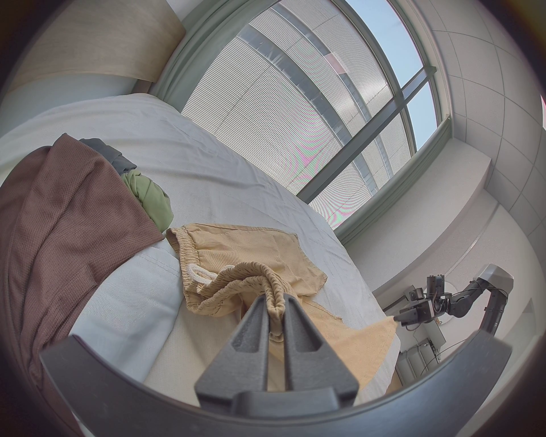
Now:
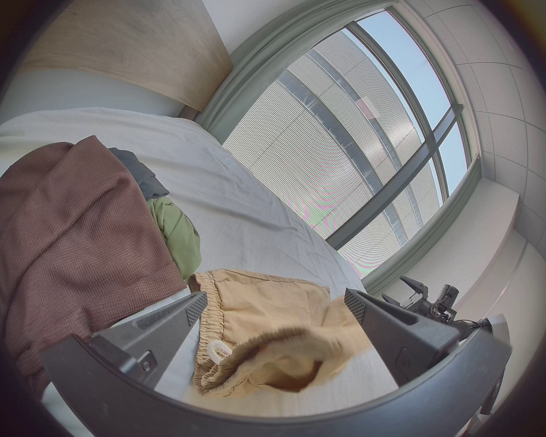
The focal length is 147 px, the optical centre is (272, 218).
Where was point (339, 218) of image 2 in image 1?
[308, 173]
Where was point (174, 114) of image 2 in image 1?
[128, 91]
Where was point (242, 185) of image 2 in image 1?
[205, 149]
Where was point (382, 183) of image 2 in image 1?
[352, 136]
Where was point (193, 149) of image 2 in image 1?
[152, 123]
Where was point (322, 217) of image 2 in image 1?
[293, 173]
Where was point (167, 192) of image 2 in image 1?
[135, 166]
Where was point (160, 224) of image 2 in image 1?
[134, 191]
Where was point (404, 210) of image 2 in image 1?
[371, 163]
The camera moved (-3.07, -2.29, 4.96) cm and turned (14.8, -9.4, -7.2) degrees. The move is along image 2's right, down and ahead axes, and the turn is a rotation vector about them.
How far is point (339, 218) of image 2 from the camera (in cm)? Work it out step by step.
Same point in image 1: (308, 173)
Lens distortion: small
With the camera's turn undone = (308, 173) rotated by (-14.8, 9.4, 7.2) degrees = (336, 217)
Parallax in x = 336 - 339 = -3 px, too small to triangulate
Depth ≈ 136.8 cm
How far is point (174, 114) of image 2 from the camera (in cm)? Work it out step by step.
Same point in image 1: (128, 91)
Lens distortion: too large to triangulate
Depth ≈ 63.6 cm
